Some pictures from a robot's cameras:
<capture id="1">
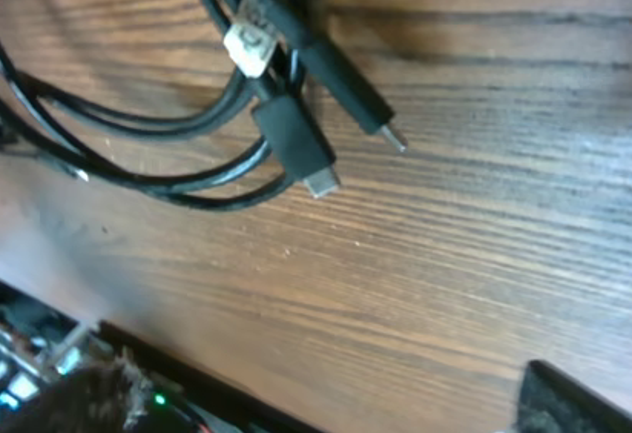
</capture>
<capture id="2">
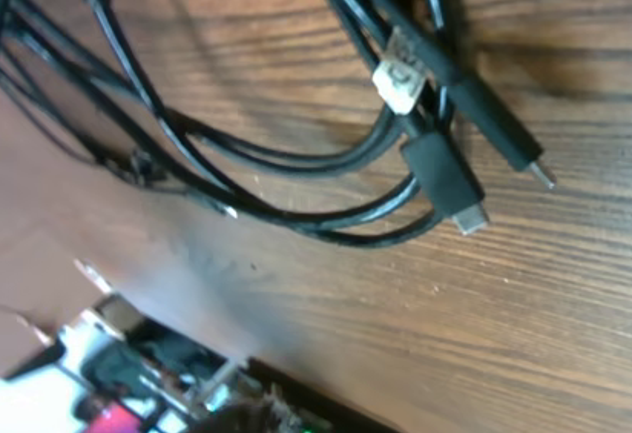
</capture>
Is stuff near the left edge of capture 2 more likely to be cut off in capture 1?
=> yes
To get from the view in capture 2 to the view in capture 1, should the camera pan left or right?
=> right
